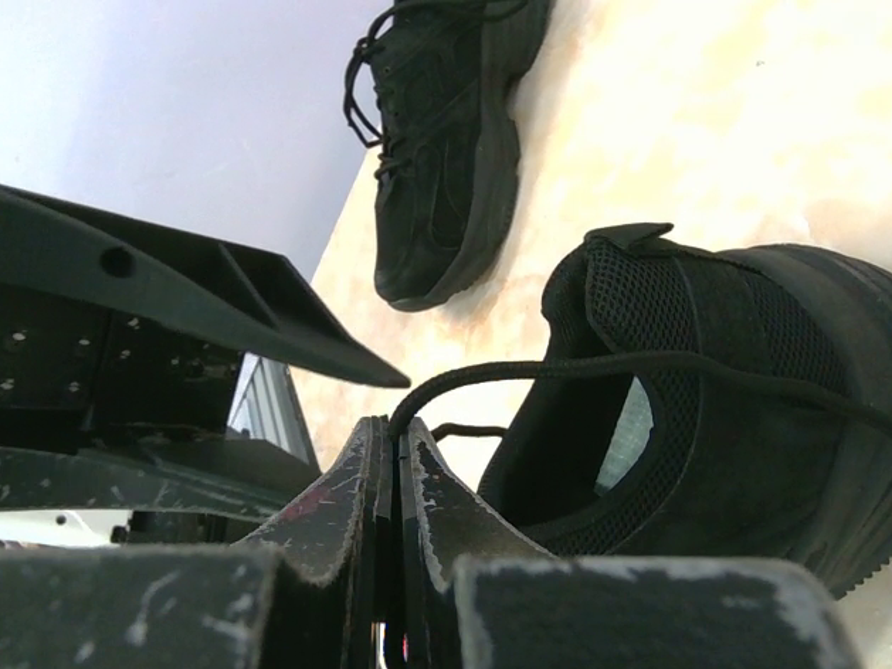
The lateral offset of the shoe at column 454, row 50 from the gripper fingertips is 3 centimeters to the right.
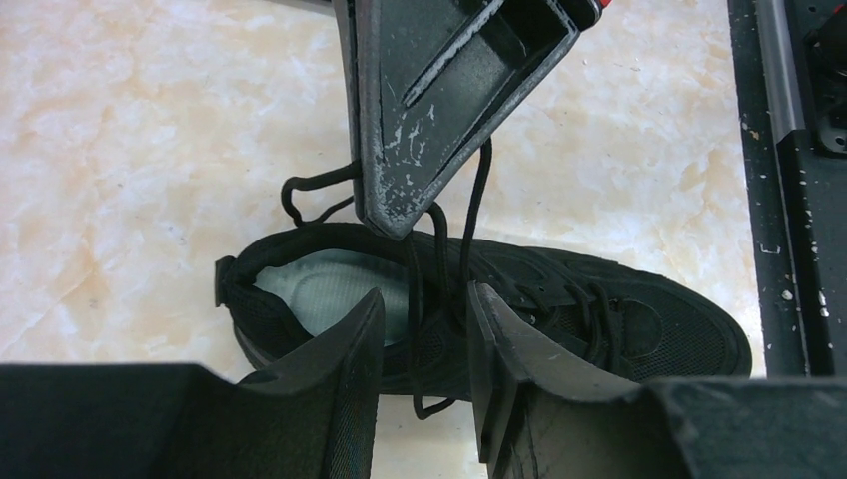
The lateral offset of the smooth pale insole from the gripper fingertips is 5 centimeters to the left.
